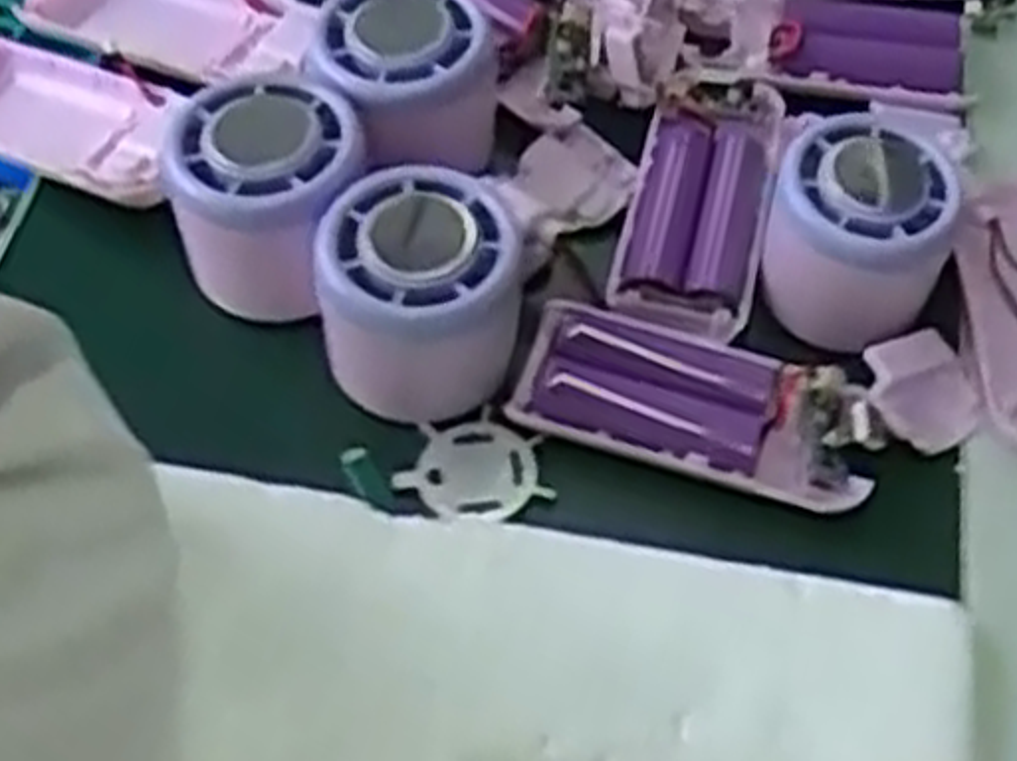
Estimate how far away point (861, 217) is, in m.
0.442
